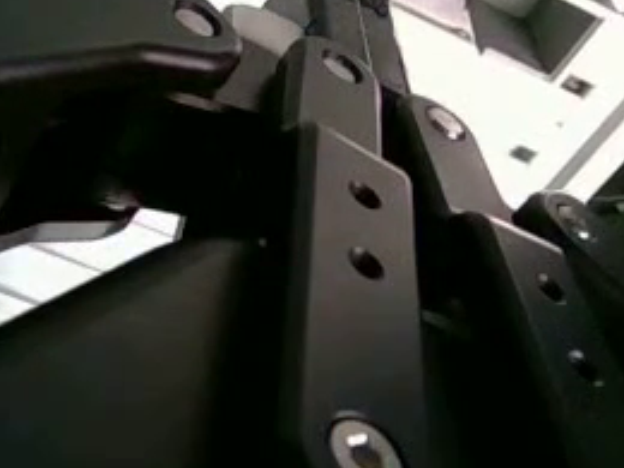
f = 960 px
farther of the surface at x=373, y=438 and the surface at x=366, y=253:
The surface at x=366, y=253
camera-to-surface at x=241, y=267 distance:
0.10 m
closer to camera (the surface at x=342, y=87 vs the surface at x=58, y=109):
The surface at x=58, y=109
